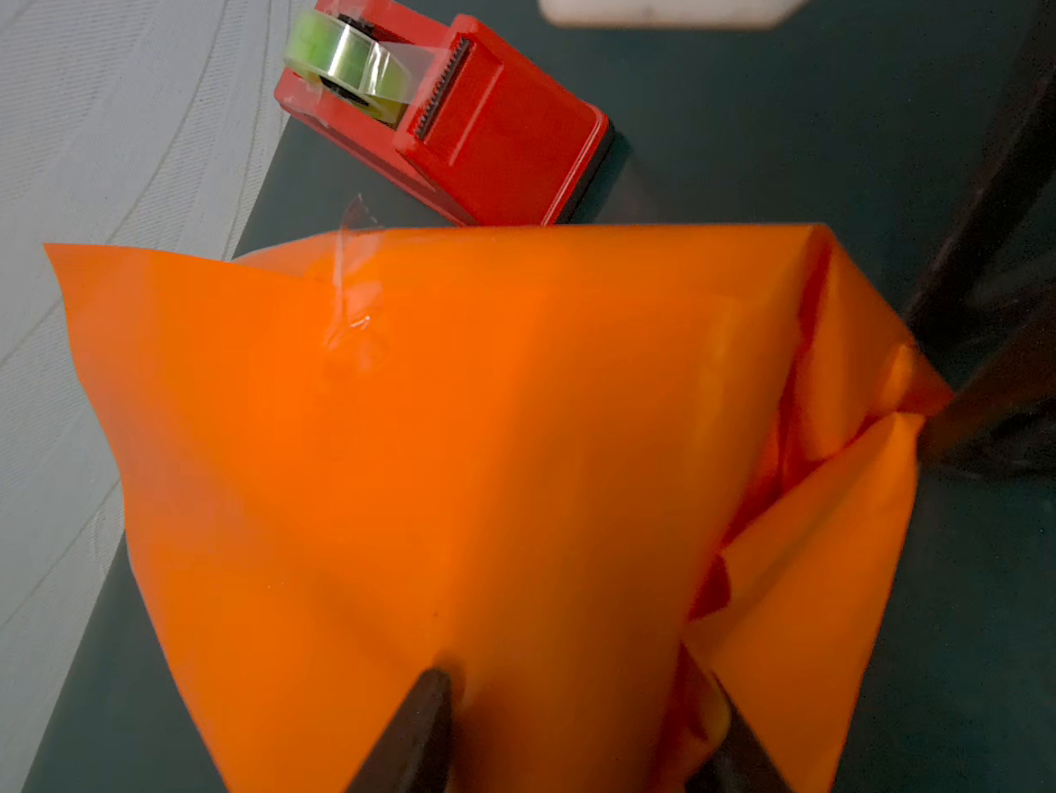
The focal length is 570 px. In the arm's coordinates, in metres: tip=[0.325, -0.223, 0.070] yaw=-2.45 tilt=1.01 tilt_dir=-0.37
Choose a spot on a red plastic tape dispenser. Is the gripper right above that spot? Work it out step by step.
Red plastic tape dispenser: at (457, 111)
Where the gripper would land: (564, 716)
Gap right in the image ≈ -0.046 m
Gap up in the image ≈ 0.153 m
Image right, in the arm's axes = (cos(yaw), sin(yaw)) = (cos(-2.45), sin(-2.45)) = (-0.770, -0.638)
Image up, in the arm's axes = (-sin(yaw), cos(yaw)) = (0.638, -0.770)
Move = gap right × image right + gap up × image up = -0.046 × (-0.770, -0.638) + 0.153 × (0.638, -0.770) = (0.133, -0.088) m
New position = tip + move = (0.325, -0.223) + (0.133, -0.088) = (0.458, -0.311) m
Length of the move = √(0.133² + (-0.088)²) = 0.159 m
Lined up (within 0.02 m)? 0.159 ≥ 0.02, so no
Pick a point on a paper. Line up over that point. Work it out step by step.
Paper: at (465, 436)
Where the gripper would land: (564, 716)
Gap right in the image ≈ -0.010 m
Gap up in the image ≈ 0.043 m
Image right, in the arm's axes = (cos(yaw), sin(yaw)) = (cos(-2.45), sin(-2.45)) = (-0.770, -0.638)
Image up, in the arm's axes = (-sin(yaw), cos(yaw)) = (0.638, -0.770)
Move = gap right × image right + gap up × image up = -0.010 × (-0.770, -0.638) + 0.043 × (0.638, -0.770) = (0.035, -0.027) m
New position = tip + move = (0.325, -0.223) + (0.035, -0.027) = (0.360, -0.250) m
Length of the move = √(0.035² + (-0.027)²) = 0.044 m
Lined up before moving (within 0.02 m)? 0.044 ≥ 0.02, so no
